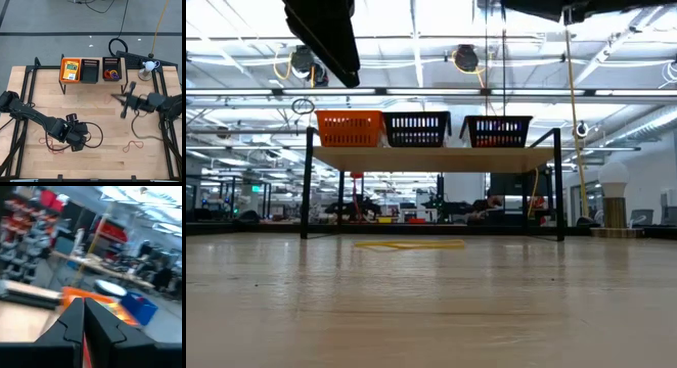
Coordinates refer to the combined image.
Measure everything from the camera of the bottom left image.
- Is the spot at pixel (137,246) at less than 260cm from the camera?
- no
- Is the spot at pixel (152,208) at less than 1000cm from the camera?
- yes
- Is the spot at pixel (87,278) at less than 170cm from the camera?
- no
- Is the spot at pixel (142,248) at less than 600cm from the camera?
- yes
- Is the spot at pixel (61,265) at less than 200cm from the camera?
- no
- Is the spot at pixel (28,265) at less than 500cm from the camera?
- yes
